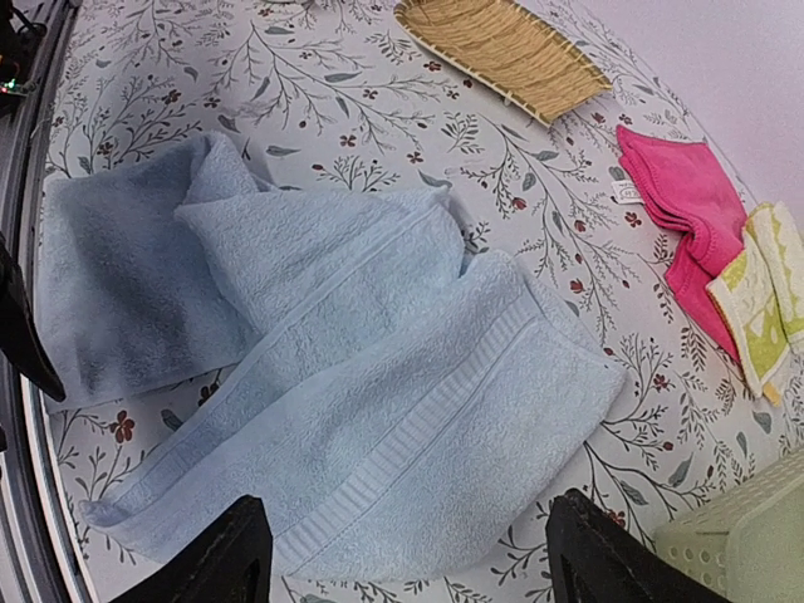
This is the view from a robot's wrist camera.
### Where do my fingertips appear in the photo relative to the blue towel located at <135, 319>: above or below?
Below.

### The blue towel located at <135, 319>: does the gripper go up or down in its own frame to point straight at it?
Down.

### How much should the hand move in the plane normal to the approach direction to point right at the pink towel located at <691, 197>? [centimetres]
Right 26.3 centimetres, up 3.3 centimetres.

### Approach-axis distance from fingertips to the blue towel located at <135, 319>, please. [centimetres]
15.0 centimetres.

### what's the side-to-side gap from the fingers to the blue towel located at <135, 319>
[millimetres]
Left 175 millimetres.

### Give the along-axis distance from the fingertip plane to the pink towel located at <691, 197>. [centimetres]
26.9 centimetres.

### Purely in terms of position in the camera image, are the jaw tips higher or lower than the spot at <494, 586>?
Higher.

